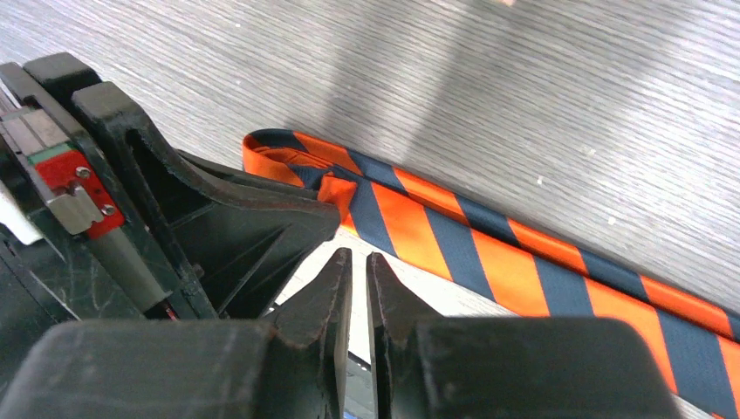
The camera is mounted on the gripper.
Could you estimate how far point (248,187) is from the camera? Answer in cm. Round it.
15
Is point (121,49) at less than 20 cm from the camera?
No
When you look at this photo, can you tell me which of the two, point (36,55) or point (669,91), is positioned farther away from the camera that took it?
point (36,55)
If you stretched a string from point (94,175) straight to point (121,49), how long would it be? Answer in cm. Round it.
22
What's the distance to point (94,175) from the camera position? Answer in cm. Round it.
8
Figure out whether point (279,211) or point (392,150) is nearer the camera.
point (279,211)
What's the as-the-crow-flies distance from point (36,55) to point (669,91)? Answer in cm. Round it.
40
